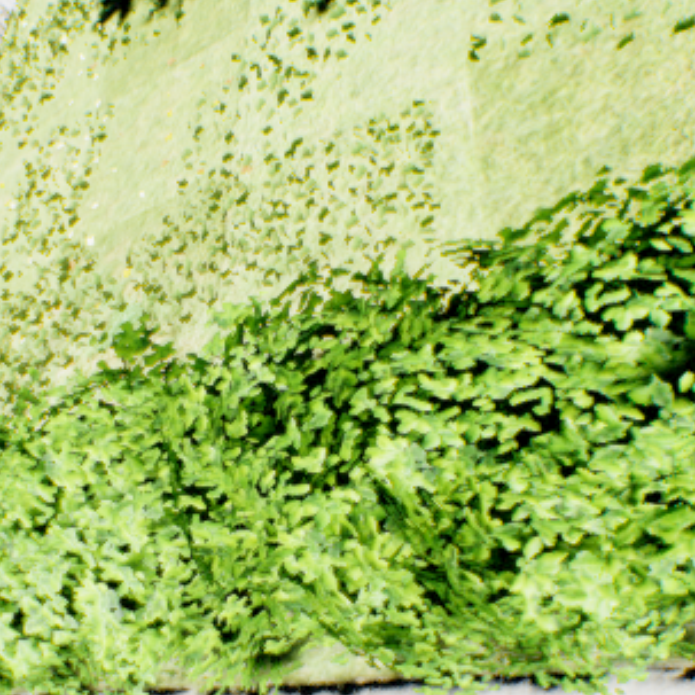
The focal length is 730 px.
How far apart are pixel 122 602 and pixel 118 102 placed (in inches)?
269

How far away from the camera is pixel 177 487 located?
237cm

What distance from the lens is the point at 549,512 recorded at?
1.87 m

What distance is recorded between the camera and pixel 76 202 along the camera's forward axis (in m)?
7.43

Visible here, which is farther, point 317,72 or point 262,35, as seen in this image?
point 262,35

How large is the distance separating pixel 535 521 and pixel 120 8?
9.42 meters

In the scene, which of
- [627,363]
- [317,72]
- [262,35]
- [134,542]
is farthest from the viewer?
[262,35]

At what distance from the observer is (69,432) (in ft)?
9.11

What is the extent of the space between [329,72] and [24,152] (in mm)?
4312

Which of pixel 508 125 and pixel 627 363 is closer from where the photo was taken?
pixel 627 363

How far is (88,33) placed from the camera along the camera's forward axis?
963 centimetres

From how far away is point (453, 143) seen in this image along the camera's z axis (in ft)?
17.8

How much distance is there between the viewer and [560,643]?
8.56ft

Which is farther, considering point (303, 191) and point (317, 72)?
point (317, 72)

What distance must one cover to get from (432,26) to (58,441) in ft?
15.5

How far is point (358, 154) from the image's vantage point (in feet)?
18.9

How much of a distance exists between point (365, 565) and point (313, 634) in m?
2.05

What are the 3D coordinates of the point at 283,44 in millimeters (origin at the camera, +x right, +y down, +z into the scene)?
(-656, -2687, 7168)

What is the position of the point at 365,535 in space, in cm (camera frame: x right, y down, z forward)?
(5, 56, 215)

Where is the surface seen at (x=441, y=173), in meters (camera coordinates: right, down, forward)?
(0.57, -1.12, 5.31)

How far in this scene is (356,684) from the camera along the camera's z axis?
3.46 m

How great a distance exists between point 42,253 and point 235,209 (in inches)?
98.5

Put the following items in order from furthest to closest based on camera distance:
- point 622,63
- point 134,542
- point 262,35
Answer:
point 262,35, point 622,63, point 134,542
